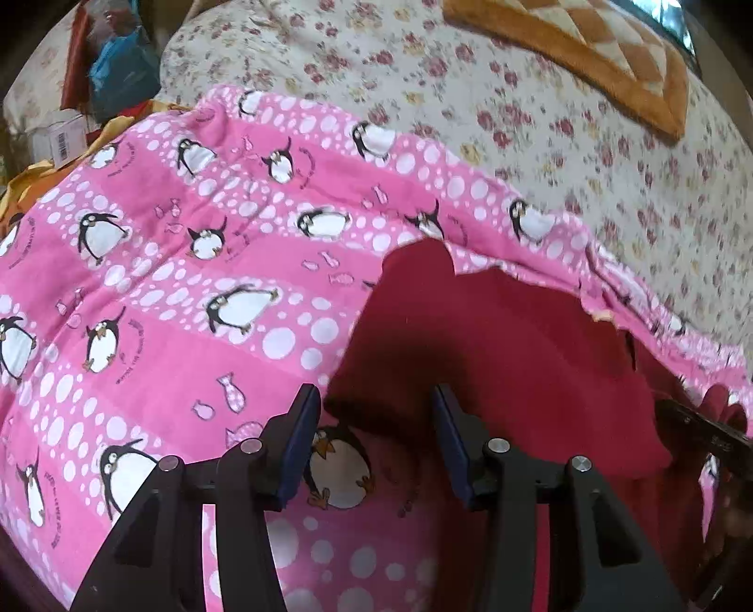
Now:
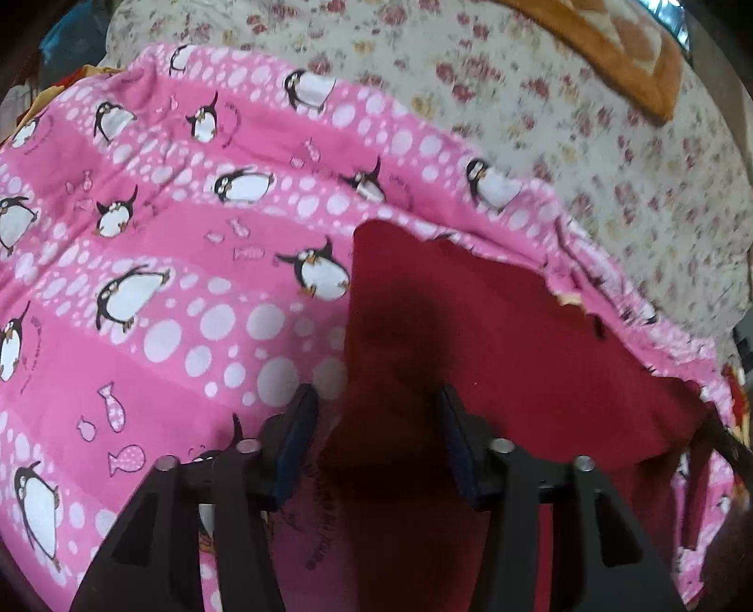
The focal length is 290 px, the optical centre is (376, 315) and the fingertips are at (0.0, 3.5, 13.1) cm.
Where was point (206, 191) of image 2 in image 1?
[290, 226]
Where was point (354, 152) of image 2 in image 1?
[417, 196]
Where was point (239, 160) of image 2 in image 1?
[317, 200]
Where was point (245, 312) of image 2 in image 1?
[346, 325]
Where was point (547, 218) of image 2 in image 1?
[578, 246]
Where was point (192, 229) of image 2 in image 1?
[286, 258]
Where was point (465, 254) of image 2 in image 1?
[505, 278]
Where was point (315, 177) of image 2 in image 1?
[384, 217]
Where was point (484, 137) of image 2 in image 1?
[522, 178]
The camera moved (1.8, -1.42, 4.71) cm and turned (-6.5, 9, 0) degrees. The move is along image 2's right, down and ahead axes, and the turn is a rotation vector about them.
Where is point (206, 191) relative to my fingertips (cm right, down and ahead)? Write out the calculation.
In image 1: (290, 226)
Lens distortion: too large to triangulate
Depth ≈ 20.8 cm
Right of the camera ≈ -15.1 cm
Down from the camera ≈ -11.0 cm
Offset = (right, down, depth) − fingertips = (-15.1, -11.0, 20.8) − (0.0, 3.5, 13.1) = (-15.1, -14.5, 7.7) cm
Would the fingertips close on that exact spot? no
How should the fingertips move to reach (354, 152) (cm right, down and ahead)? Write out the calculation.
In image 1: (417, 196)
Lens distortion: too large to triangulate
Depth ≈ 23.0 cm
Right of the camera ≈ -2.0 cm
Down from the camera ≈ -14.6 cm
Offset = (right, down, depth) − fingertips = (-2.0, -14.6, 23.0) − (0.0, 3.5, 13.1) = (-2.0, -18.1, 9.9) cm
Would the fingertips close on that exact spot? no
